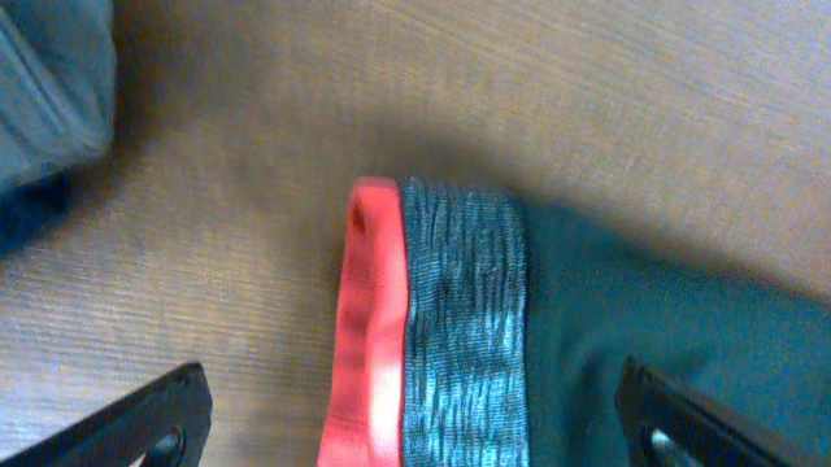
Which way should I slide the picture under the crop box to centre the grey cloth at (x=56, y=34), left or right?
right

To centre the grey cloth at (x=56, y=34) in the next shot, should the wrist yaw left or right?
left

